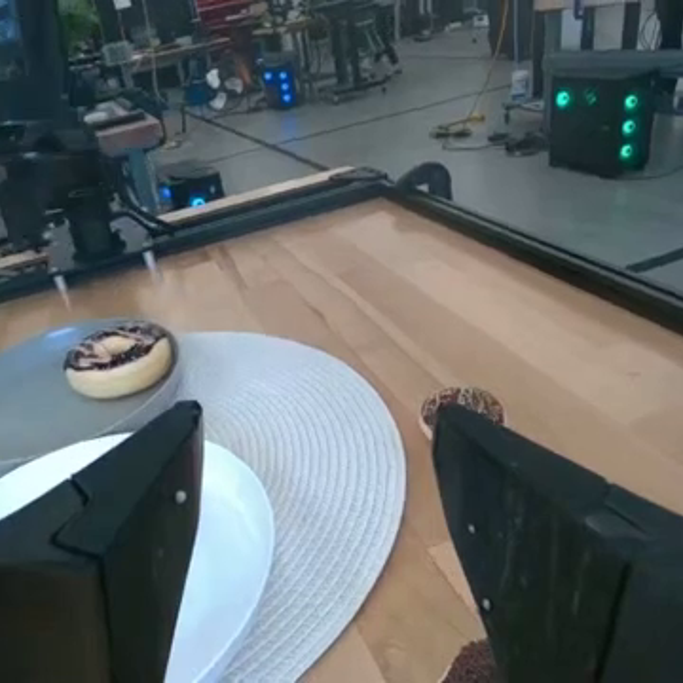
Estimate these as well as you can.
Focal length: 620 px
For a narrow frame that holds only half the photo, left or right, which half should go in so the chocolate donut @ [120, 361] is excluded?
right
Which half of the photo could you skip when looking for the part of the white plate @ [234, 547], right or left?
right
